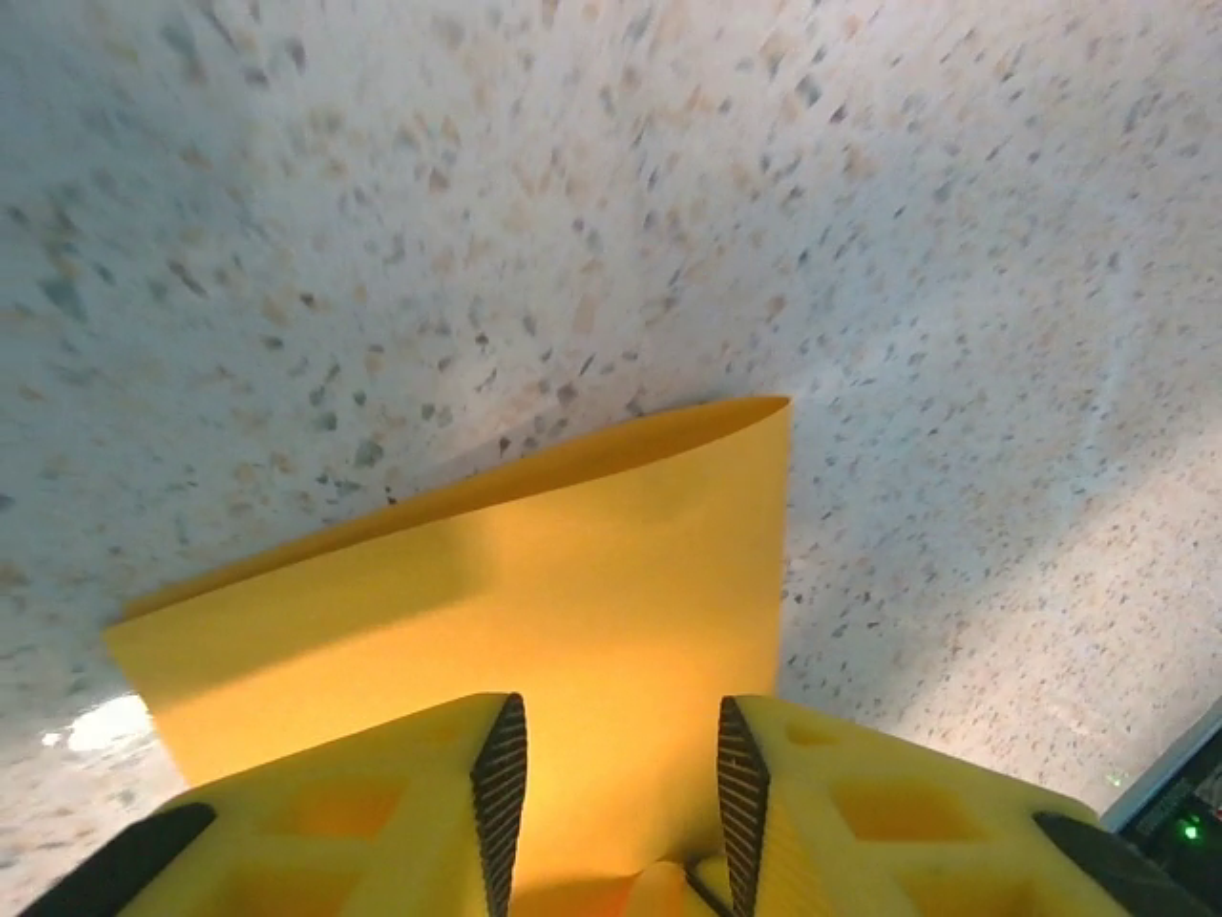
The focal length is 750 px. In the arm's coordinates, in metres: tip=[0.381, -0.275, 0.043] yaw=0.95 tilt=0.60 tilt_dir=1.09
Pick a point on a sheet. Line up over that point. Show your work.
Sheet: at (573, 593)
Spot straight below the gripper: (516, 616)
Gap right in the picture ≈ 0.010 m
Gap up in the picture ≈ 0.001 m
Picture right, in the arm's axes = (cos(yaw), sin(yaw)) = (cos(0.95), sin(0.95)) = (0.582, 0.813)
Picture up, in the arm's axes = (-sin(yaw), cos(yaw)) = (-0.813, 0.582)
Move = gap right × picture right + gap up × picture up = 0.010 × (0.582, 0.813) + 0.001 × (-0.813, 0.582) = (0.005, 0.009) m
Target = tip + move = (0.381, -0.275) + (0.005, 0.009) = (0.386, -0.266) m
Length of the move = √(0.005² + 0.009²) = 0.010 m
Lined up before moving (within 0.02 m)? 0.010 < 0.02, so yes
